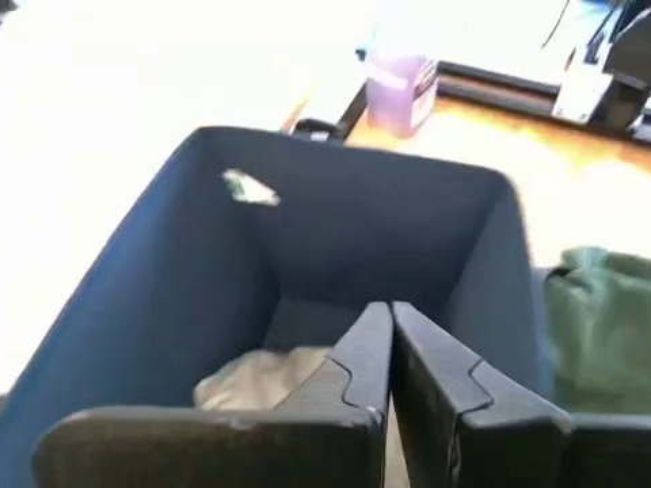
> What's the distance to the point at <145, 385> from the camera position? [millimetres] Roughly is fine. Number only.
342
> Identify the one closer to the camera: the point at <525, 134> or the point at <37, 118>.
point at <525, 134>
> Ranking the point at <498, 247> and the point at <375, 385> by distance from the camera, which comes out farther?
point at <498, 247>
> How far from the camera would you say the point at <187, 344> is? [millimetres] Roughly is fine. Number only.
382
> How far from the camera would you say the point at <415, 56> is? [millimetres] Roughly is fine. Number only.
576
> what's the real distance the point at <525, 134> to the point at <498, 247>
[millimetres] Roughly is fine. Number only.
418
